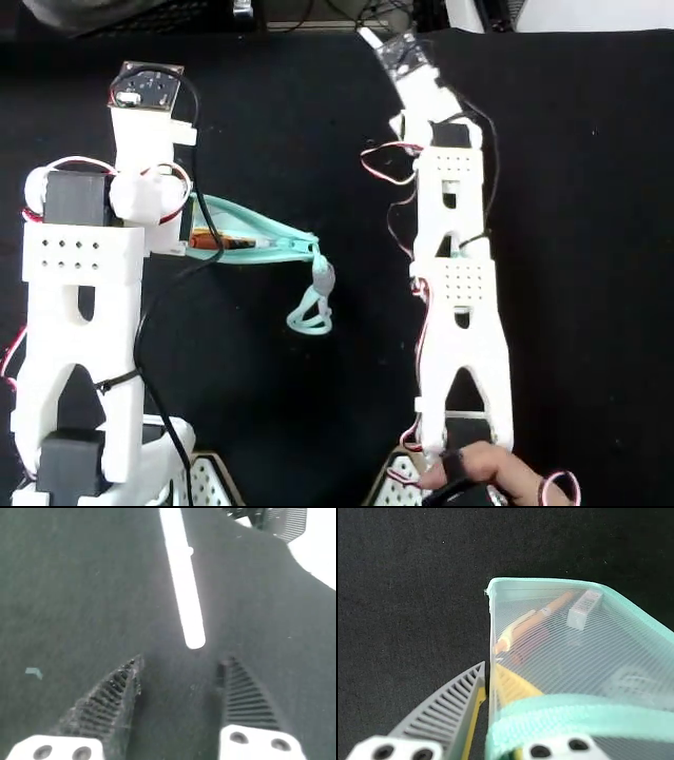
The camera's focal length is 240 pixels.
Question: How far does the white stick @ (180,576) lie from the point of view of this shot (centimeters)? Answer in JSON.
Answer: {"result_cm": 15.8}

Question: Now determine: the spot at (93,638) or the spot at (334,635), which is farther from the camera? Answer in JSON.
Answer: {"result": "spot at (334,635)"}

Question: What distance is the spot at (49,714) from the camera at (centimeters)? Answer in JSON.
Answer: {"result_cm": 11.8}

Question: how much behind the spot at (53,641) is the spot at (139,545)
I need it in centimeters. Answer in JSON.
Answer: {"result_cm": 2.7}

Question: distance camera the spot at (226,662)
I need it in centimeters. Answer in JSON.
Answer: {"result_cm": 12.1}

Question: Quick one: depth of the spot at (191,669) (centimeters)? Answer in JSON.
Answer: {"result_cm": 14.8}

